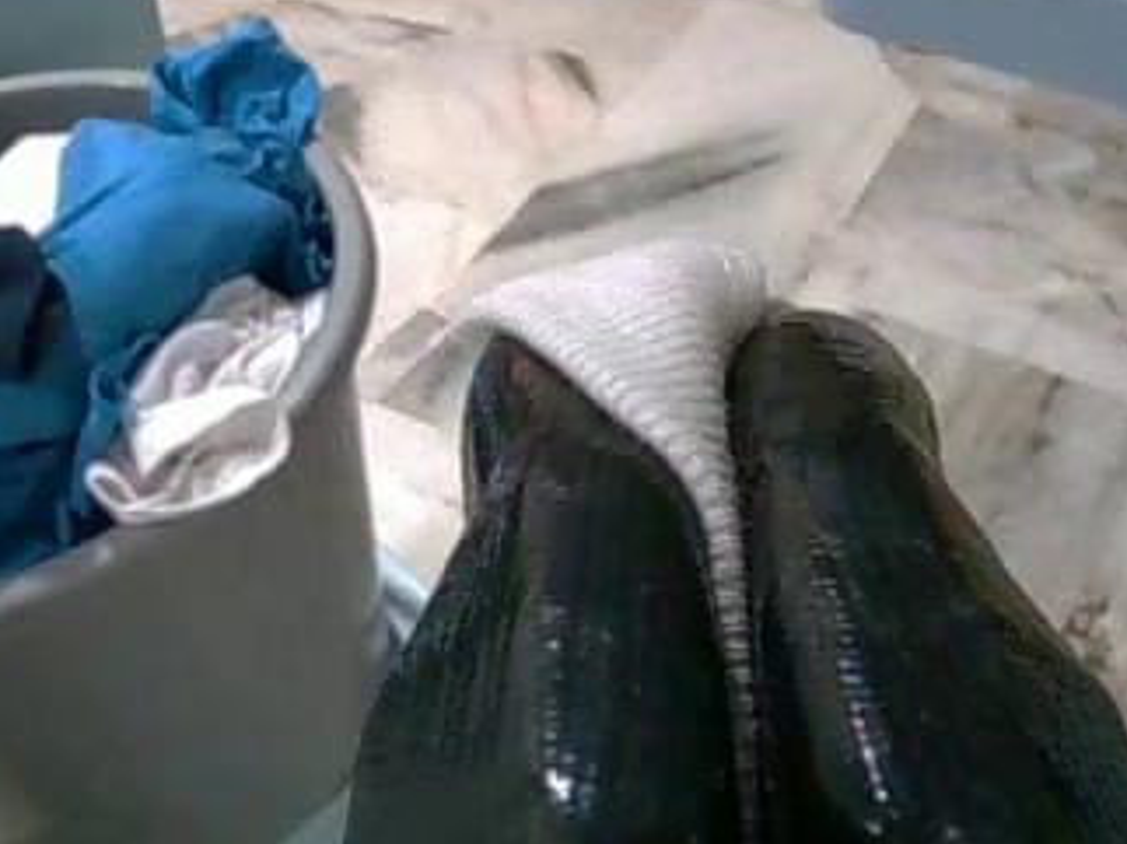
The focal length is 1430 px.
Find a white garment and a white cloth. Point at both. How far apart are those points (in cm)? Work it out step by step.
White garment: at (12, 190), depth ≈ 58.4 cm
White cloth: at (208, 418), depth ≈ 48.5 cm
Offset in the image plane ≈ 13.6 cm
Depth offset = 58.4 - 48.5 = 9.9 cm
Straight-line distance = √(offset in the image plane² + depth offset²) = √(13.6² + 9.9²) = 16.8 cm
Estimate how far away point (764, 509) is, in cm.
7.3
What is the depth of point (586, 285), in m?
0.09
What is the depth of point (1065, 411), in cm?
122.6
